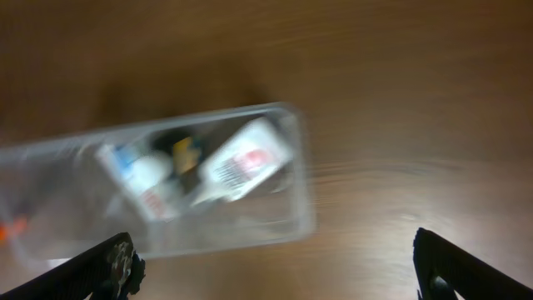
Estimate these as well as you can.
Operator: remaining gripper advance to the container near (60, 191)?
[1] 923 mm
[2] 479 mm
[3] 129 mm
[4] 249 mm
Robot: 4
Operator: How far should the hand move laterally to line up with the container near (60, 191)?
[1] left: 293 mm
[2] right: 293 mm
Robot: 1
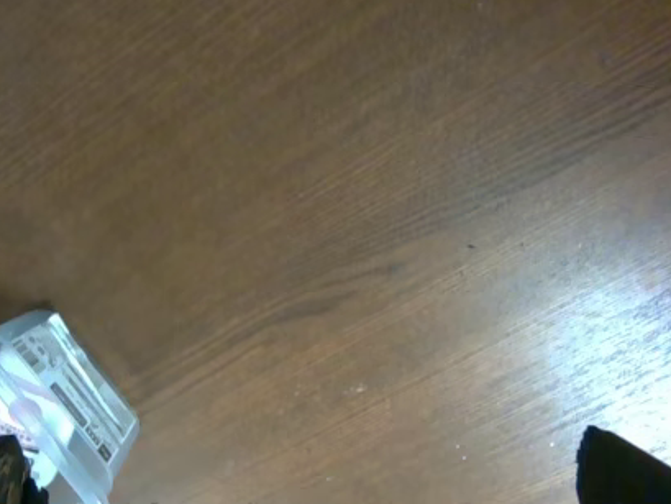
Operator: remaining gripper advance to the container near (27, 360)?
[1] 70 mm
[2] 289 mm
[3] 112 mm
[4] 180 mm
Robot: 4
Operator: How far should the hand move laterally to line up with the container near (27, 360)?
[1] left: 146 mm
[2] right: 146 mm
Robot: 1
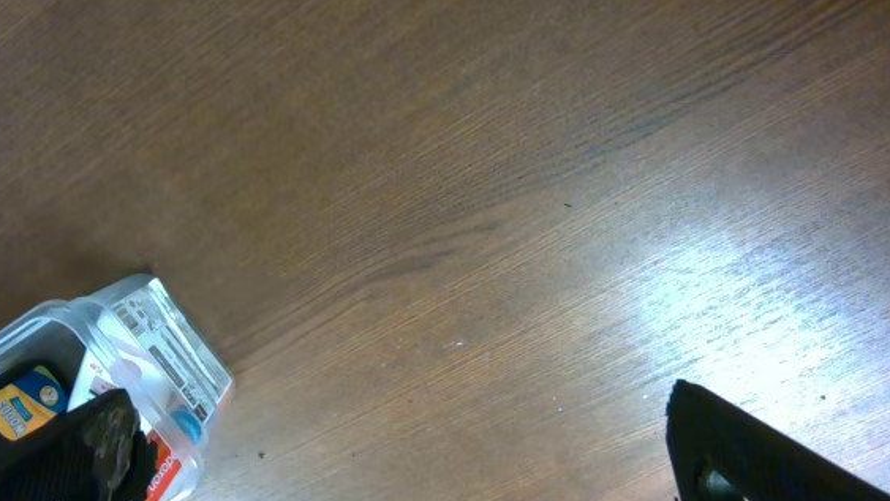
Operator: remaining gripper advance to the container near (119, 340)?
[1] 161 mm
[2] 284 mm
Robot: 1
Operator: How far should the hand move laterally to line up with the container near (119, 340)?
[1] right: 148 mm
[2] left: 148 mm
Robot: 2
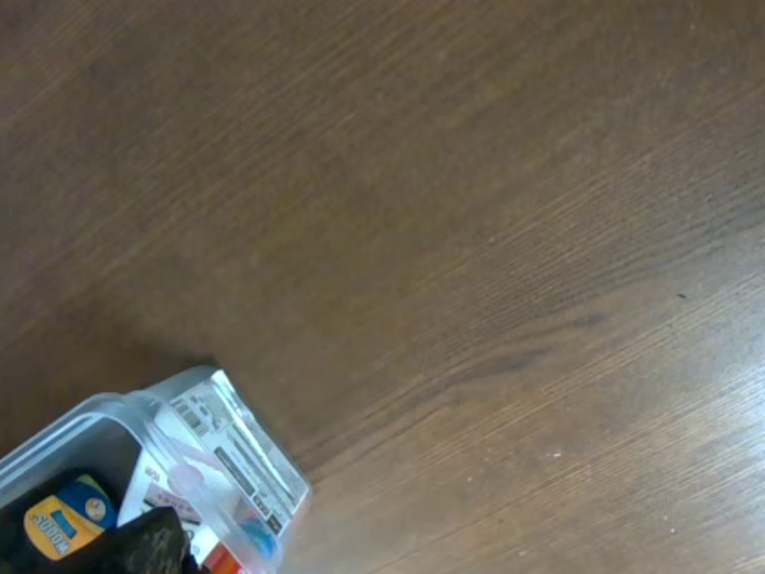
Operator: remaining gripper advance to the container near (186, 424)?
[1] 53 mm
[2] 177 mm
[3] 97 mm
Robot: 2
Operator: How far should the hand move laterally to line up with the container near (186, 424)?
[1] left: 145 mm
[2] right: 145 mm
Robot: 1
